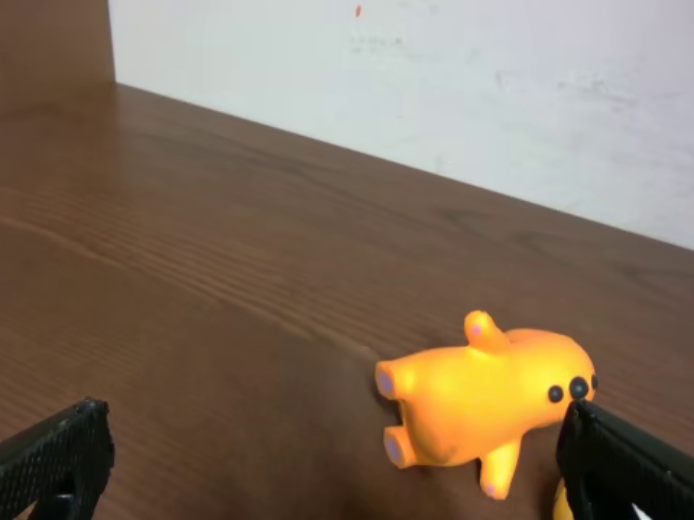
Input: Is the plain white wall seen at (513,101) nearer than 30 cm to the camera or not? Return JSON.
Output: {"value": false}
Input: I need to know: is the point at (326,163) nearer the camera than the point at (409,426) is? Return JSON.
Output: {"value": false}
